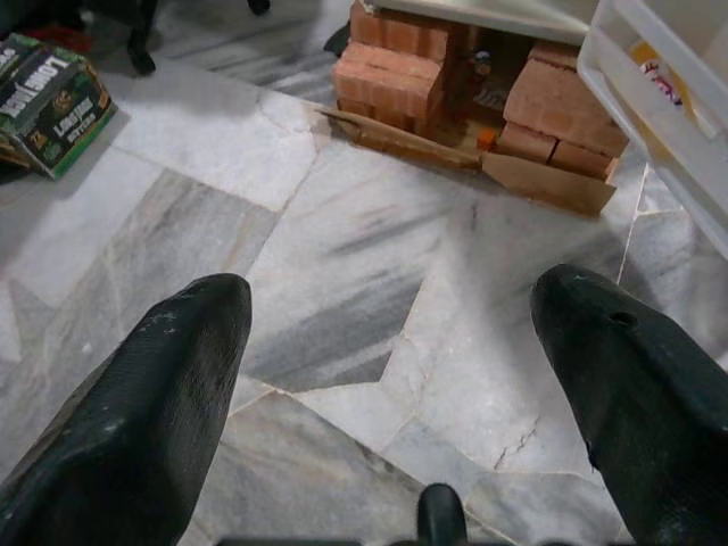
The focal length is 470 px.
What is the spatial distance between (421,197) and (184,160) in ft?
1.694

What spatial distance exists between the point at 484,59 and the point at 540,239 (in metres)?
0.431

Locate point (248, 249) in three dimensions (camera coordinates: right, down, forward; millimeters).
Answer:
(-224, -44, 884)

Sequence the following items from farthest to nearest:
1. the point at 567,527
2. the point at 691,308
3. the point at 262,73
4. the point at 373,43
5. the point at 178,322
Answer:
the point at 262,73 > the point at 373,43 > the point at 691,308 > the point at 567,527 > the point at 178,322

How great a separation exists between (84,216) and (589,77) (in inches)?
37.73

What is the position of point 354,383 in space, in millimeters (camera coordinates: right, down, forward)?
(-19, 181, 757)

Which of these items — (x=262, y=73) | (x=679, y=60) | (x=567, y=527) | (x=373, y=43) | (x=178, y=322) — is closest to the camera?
(x=178, y=322)

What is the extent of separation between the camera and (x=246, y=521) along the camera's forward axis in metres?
0.696

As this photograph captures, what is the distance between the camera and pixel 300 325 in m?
0.809

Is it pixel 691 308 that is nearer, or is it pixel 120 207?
pixel 691 308

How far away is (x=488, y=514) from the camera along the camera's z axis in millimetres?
661

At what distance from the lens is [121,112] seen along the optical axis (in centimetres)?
107.8

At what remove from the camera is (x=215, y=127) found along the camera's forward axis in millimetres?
1027

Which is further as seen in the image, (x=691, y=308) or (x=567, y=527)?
(x=691, y=308)

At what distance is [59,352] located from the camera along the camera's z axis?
0.839 meters

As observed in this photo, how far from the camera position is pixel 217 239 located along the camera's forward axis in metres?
0.901

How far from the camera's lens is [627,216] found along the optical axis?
0.830 m

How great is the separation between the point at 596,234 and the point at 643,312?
83.6 cm

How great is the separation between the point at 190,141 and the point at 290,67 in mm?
294

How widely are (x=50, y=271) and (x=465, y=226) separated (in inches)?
32.03

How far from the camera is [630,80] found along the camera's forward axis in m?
0.553

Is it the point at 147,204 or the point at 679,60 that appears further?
the point at 147,204

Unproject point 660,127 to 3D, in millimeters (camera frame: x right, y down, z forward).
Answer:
(339, -167, 527)
